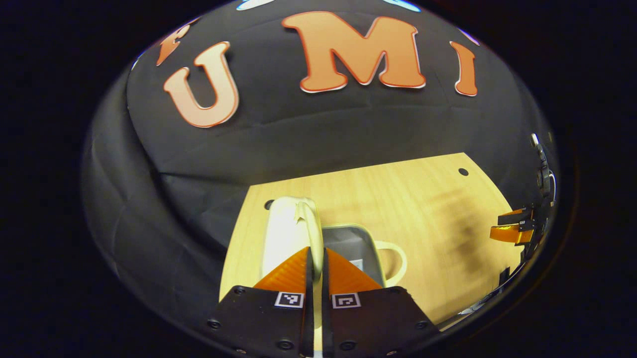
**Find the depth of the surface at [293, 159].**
Close to 615 mm.

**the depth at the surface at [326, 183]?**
Maybe 687 mm.

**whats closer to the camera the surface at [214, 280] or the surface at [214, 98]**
The surface at [214, 98], it seems.

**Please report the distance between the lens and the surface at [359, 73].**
The camera is 359 mm from the surface at [359, 73].

